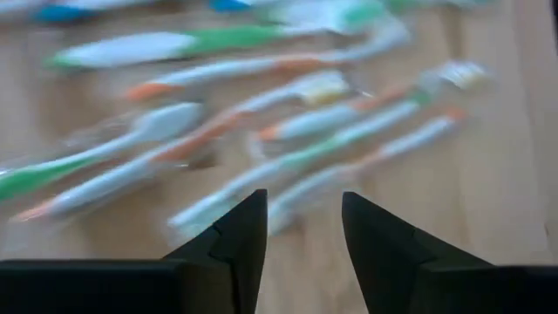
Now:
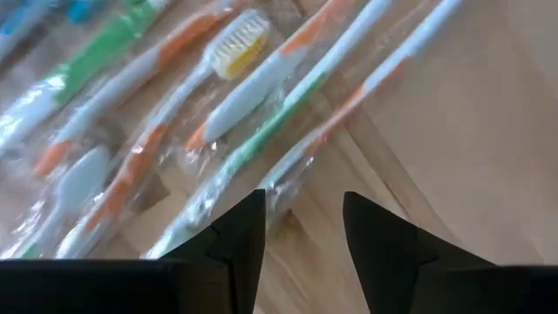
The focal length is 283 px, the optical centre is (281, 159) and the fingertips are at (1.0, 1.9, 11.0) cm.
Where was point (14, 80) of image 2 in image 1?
[153, 22]
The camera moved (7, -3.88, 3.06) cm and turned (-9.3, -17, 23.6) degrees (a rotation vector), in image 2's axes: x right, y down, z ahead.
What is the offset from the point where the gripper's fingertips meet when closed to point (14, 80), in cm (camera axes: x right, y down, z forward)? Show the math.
Same point in image 1: (153, 22)
Lens distortion: small
Corrected for the turn = (153, 22) rotated by (9.3, 17, -23.6) degrees = (187, 27)
Parallax in x = 187 - 14 = 173 px
Pixels from centre = 187 - 281 = -94 px
Depth = (focal length × move right - pixels from centre × move ahead) / parallax = (283 × 7 - (-94) × 3.06) / 173 = (1981 - (-287.64)) / 173 = 2268.64 / 173 = 13.1 cm
Right of the camera = (x - centre x) × depth / focal length = (14 - 281) × 13.1 / 283 = -12.4 cm
Down from the camera = (y - centre y) × depth / focal length = (80 - 159) × 13.1 / 283 = -3.7 cm
From the fingertips = (right, down, depth) - fingertips = (-12.4, -3.7, 13.1) - (1.0, 1.9, 11.0) = (-13.4, -5.6, 2.1) cm
Would closing now pinch that exact spot? no
